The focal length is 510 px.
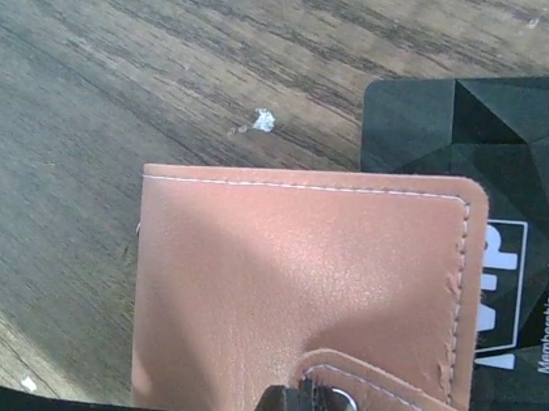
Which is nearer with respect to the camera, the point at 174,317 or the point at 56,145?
the point at 174,317

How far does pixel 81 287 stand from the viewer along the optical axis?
14.6 cm

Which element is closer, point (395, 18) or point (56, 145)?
point (395, 18)

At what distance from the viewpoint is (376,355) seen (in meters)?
0.093

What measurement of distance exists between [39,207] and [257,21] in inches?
3.30

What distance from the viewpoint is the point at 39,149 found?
0.151 metres

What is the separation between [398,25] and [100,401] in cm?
12.6

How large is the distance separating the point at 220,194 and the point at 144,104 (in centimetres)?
4.2

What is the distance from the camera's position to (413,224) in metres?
0.091

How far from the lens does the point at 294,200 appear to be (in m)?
0.102

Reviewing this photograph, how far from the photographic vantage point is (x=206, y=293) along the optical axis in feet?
0.365

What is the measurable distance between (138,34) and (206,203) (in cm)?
5.4

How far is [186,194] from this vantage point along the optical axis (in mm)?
114

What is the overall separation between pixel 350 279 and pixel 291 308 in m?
0.014

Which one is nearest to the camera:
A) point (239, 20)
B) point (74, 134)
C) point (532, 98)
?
point (532, 98)

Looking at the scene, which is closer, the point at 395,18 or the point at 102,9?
the point at 395,18

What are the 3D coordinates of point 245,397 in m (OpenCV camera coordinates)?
(-0.006, 0.041, 0.107)

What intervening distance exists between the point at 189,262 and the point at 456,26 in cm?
7.5

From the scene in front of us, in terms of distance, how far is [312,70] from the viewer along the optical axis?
0.116 m

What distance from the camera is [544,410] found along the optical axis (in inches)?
3.82

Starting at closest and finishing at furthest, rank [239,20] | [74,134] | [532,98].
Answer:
1. [532,98]
2. [239,20]
3. [74,134]

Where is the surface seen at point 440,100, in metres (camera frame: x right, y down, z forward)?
(0.034, -0.021, 0.105)

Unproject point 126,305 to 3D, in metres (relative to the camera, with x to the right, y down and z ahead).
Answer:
(-0.040, 0.028, 0.140)
